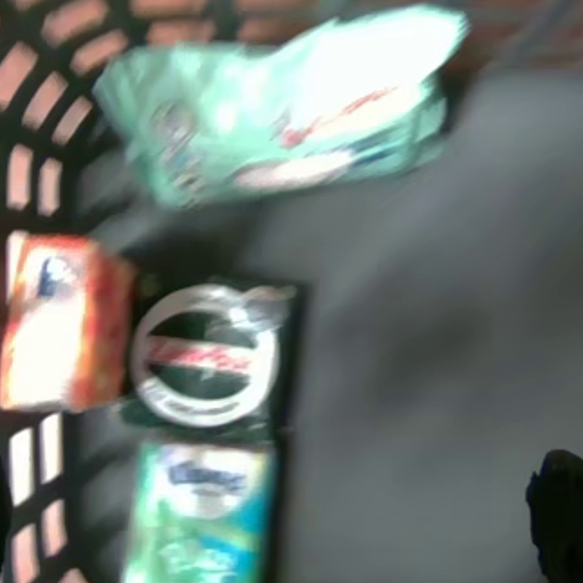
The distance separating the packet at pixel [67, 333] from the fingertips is 10.4cm.
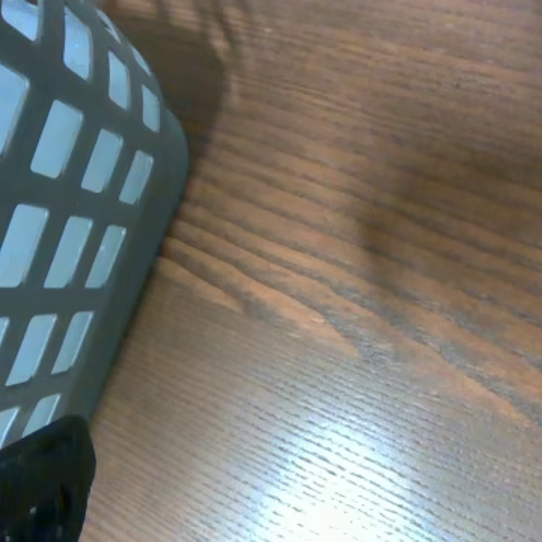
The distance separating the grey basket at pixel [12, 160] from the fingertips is 11.0cm.
